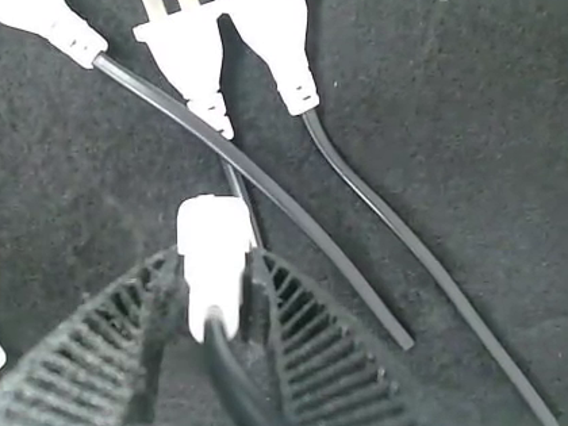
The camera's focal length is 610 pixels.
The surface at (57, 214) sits 0.19 meters from the camera.
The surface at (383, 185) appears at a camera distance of 0.18 meters.
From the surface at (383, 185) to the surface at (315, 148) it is 0.02 meters.
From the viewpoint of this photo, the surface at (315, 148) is 0.18 meters away.
